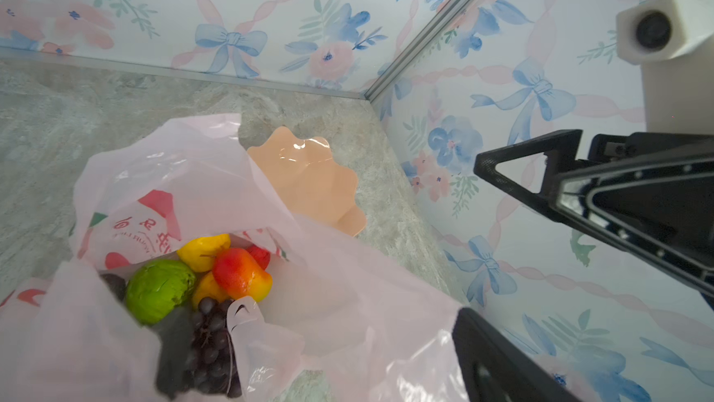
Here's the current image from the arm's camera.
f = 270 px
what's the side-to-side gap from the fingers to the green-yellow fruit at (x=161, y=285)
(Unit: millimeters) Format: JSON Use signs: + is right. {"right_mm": -179}
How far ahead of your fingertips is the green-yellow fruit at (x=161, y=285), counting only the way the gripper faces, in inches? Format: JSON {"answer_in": 5.8}
